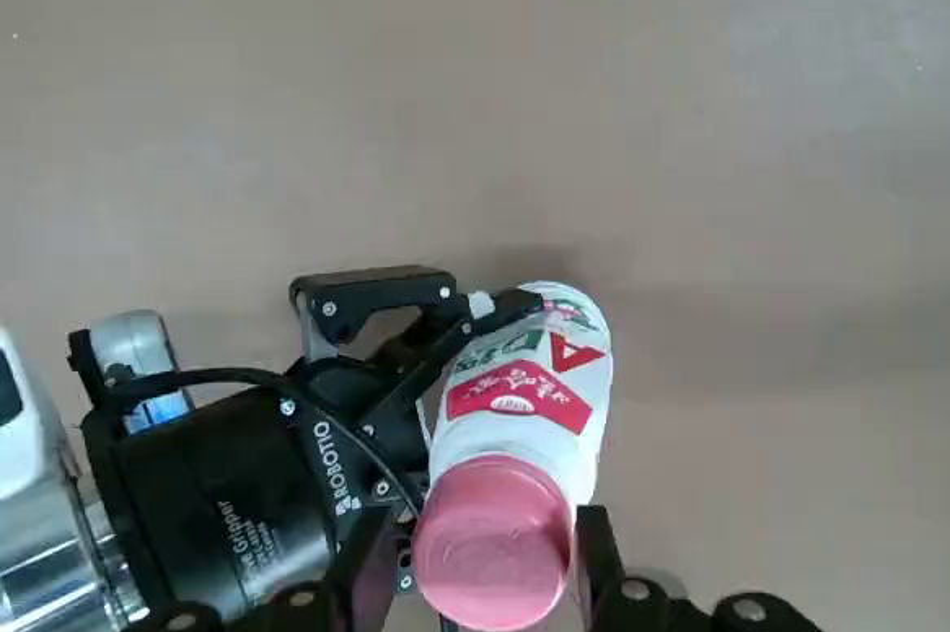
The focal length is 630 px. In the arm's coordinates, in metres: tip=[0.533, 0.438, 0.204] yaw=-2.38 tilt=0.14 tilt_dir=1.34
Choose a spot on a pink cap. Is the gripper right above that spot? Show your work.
Pink cap: pixel (488, 544)
Where the gripper would land: (489, 529)
Offset right in the image ≈ 0.001 m
Offset up in the image ≈ 0.000 m
Image right, in the arm's axes = (cos(yaw), sin(yaw)) = (cos(-2.38), sin(-2.38)) = (-0.724, -0.690)
Image up, in the arm's axes = (-sin(yaw), cos(yaw)) = (0.690, -0.724)
Move = offset right × image right + offset up × image up = 0.001 × (-0.724, -0.690) + 0.000 × (0.690, -0.724) = (-0.001, -0.001) m
New position = tip + move = (0.533, 0.438) + (-0.001, -0.001) = (0.532, 0.437) m
Distance to move = √((-0.001)² + (-0.001)²) = 0.001 m
Lined up (within 0.02 m)? 0.001 < 0.02, so yes
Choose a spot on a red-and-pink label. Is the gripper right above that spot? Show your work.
Red-and-pink label: pixel (532, 377)
Where the gripper would land: (489, 529)
Offset right in the image ≈ 0.005 m
Offset up in the image ≈ 0.023 m
Image right, in the arm's axes = (cos(yaw), sin(yaw)) = (cos(-2.38), sin(-2.38)) = (-0.724, -0.690)
Image up, in the arm's axes = (-sin(yaw), cos(yaw)) = (0.690, -0.724)
Move = offset right × image right + offset up × image up = 0.005 × (-0.724, -0.690) + 0.023 × (0.690, -0.724) = (0.012, -0.020) m
New position = tip + move = (0.533, 0.438) + (0.012, -0.020) = (0.545, 0.418) m
Distance to move = √(0.012² + (-0.020)²) = 0.023 m
Lined up (within 0.02 m)? 0.023 ≥ 0.02, so no
